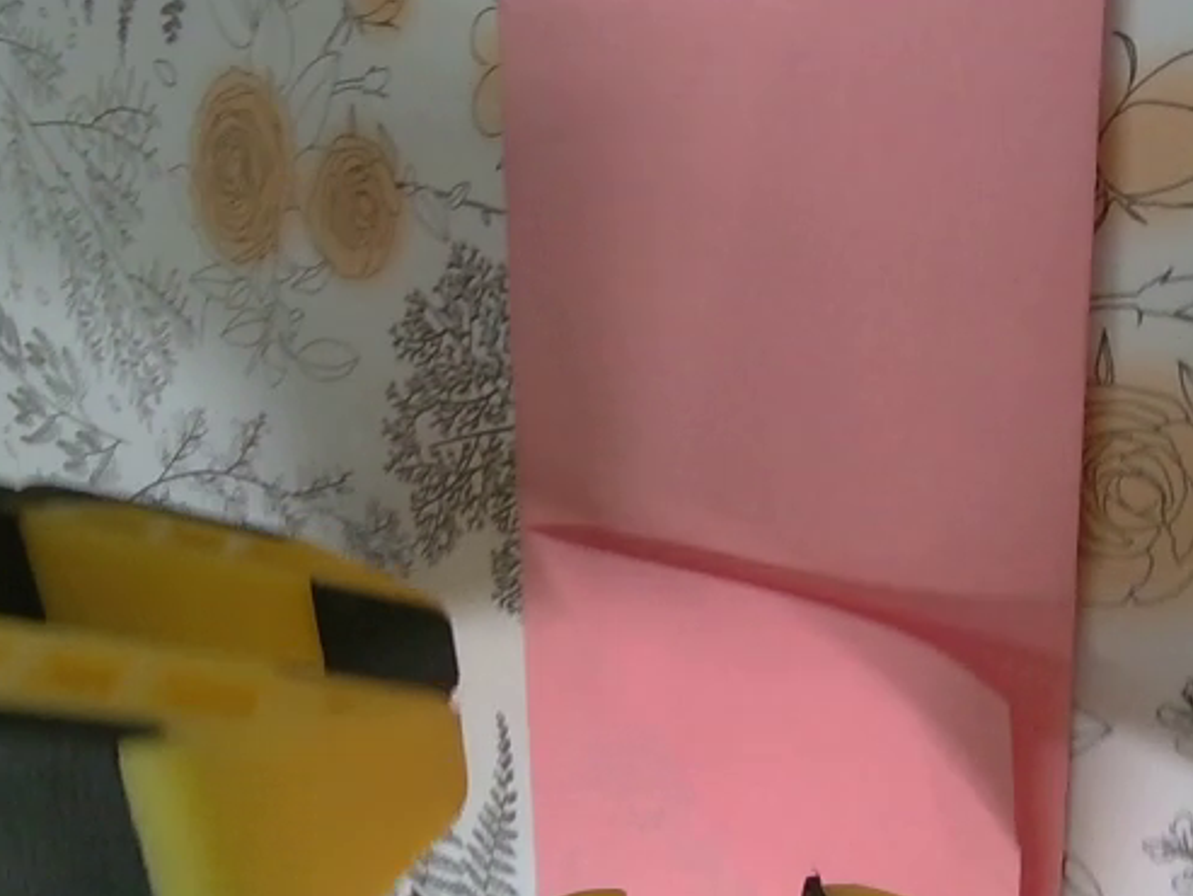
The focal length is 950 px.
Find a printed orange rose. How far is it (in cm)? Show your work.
Location: (238, 163)
Opposite edges: (240, 69), (240, 262)
Apparent size = 262 - 69 = 193 px
True size ≈ 3.9 cm
Depth = focal length · true size / apparent size = 950 · 3.9 / 193 = 19.2 cm
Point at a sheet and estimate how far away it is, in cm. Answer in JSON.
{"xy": [320, 393], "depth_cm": 19.5}
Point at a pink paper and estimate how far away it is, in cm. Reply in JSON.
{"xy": [804, 207], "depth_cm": 12.6}
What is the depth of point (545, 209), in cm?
15.2
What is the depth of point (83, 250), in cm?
24.6
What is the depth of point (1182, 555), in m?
0.106
